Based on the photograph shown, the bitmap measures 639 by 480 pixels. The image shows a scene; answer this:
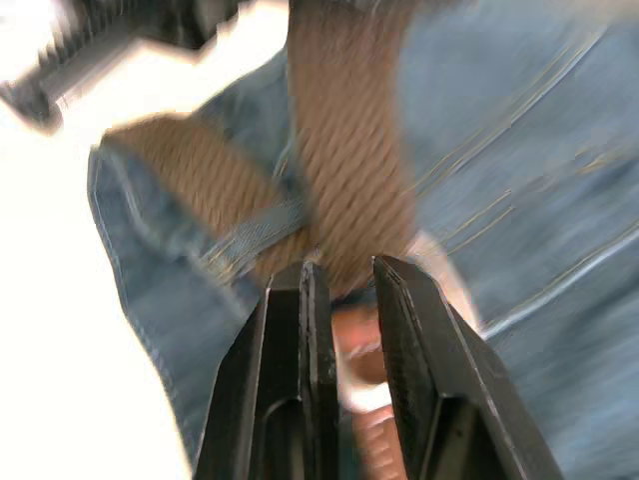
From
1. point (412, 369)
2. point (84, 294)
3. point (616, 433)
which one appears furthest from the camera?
point (84, 294)

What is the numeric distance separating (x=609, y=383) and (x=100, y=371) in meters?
0.188

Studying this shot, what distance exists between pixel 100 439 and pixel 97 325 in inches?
2.01

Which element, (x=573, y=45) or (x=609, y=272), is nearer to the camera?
(x=609, y=272)

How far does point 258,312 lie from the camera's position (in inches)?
2.80

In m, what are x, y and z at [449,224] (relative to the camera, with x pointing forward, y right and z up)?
(0.161, 0.053, 0.004)

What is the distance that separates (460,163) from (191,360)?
0.477ft

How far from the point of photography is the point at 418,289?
0.073 m

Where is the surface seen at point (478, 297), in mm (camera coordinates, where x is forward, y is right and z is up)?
(143, 58, -23)

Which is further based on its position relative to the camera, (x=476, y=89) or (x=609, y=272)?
(x=476, y=89)

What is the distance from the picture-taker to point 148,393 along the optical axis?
15.5 centimetres

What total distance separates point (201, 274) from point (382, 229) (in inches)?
2.99

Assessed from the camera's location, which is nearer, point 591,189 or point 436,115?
point 591,189

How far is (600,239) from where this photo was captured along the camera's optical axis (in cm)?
14.5

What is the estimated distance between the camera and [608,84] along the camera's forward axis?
195 mm

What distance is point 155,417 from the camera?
0.488ft

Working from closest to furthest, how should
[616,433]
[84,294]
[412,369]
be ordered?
[412,369]
[616,433]
[84,294]

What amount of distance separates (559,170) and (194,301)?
0.541 ft

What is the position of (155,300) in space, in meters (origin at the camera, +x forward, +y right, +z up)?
(0.172, -0.072, -0.028)

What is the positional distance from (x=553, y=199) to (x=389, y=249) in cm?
8.1

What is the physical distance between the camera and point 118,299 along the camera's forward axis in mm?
183

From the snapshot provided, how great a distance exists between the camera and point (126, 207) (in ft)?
0.595

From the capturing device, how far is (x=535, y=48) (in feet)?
0.731
